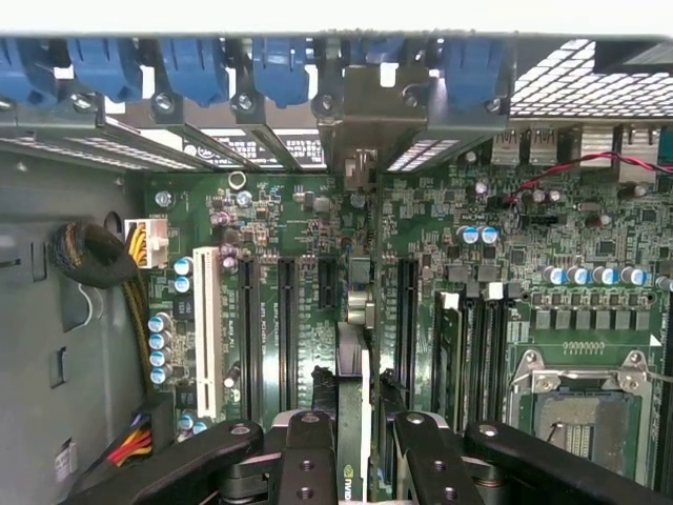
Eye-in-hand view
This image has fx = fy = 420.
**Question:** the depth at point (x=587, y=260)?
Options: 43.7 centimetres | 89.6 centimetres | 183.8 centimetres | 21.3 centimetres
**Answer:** 21.3 centimetres

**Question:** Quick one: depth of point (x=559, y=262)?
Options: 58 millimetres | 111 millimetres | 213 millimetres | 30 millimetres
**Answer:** 213 millimetres

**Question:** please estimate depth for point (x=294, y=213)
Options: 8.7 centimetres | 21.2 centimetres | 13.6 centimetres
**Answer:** 21.2 centimetres

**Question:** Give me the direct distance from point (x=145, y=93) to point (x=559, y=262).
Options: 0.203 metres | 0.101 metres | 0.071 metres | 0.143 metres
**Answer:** 0.203 metres

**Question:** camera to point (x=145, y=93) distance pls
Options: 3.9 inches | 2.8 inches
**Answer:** 3.9 inches

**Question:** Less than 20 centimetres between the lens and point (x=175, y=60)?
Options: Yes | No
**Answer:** Yes

